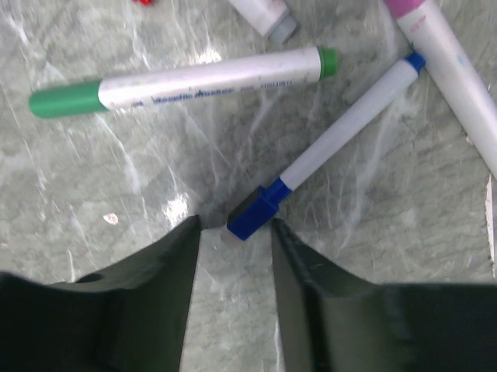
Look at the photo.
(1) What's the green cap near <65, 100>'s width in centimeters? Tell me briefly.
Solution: 1.2 centimetres
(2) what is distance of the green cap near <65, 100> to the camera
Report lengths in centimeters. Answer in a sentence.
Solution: Its depth is about 12.1 centimetres.
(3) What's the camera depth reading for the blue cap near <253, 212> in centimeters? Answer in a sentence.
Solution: That's 13.6 centimetres.
